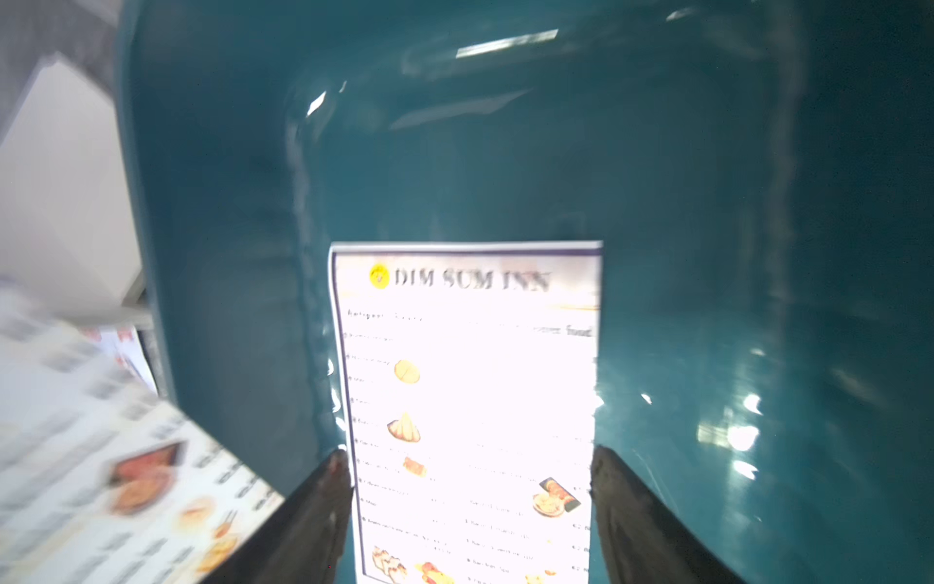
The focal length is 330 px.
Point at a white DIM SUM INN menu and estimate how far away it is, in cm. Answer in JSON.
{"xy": [468, 325], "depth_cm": 15.3}
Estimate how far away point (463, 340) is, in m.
0.155
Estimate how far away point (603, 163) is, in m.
0.127
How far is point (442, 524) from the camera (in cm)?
18.1
